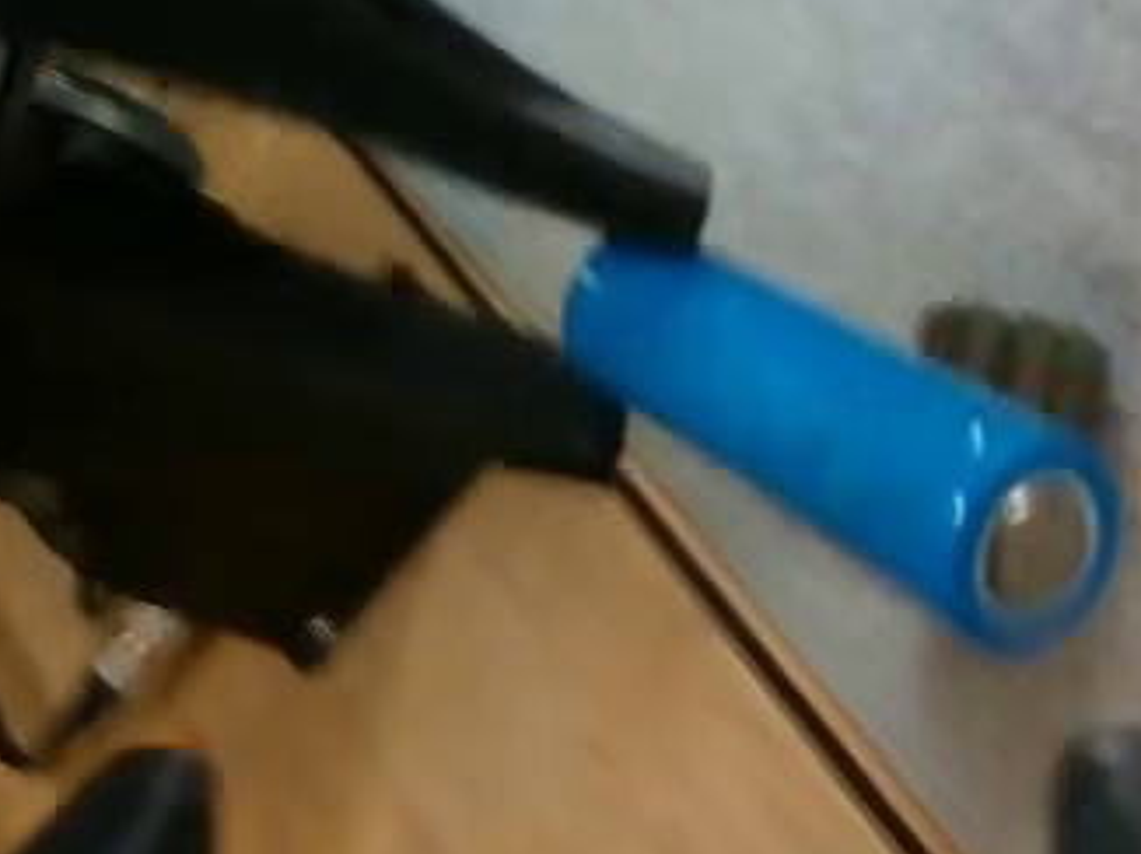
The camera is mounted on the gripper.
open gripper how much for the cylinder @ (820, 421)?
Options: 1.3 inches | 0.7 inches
0.7 inches
